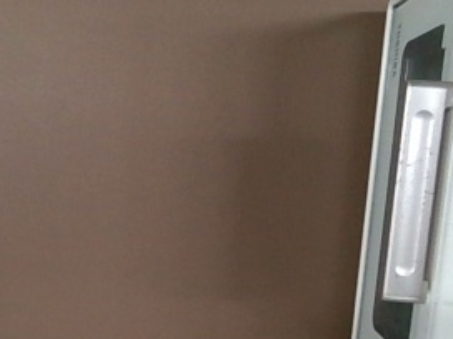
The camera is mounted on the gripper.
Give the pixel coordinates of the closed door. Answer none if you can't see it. (385, 336)
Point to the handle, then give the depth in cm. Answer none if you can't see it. (413, 193), 38.5 cm
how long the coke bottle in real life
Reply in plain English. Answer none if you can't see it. none
